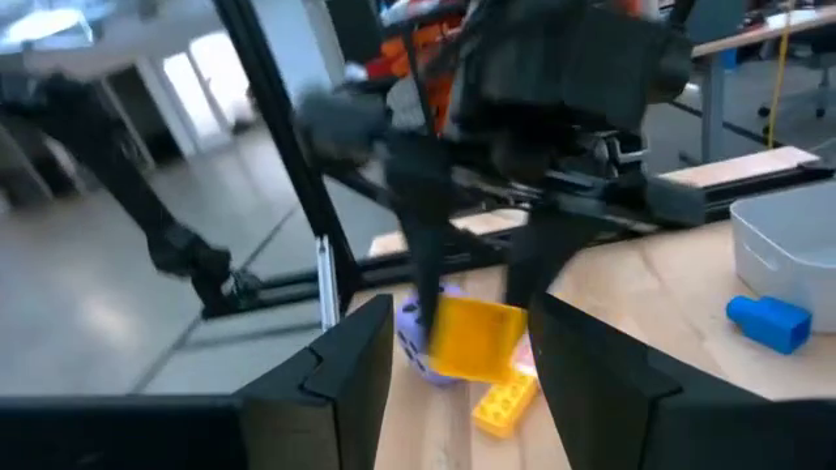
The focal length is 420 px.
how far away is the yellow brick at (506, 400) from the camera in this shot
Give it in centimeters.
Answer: Approximately 39.5 cm.
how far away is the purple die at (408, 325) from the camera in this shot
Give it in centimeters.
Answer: Approximately 44.2 cm.
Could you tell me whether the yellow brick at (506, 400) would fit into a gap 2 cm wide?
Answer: No.
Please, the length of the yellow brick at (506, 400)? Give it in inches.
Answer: Approximately 2.6 in.
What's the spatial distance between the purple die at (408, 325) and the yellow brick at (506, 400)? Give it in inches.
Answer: Approximately 4.7 in.
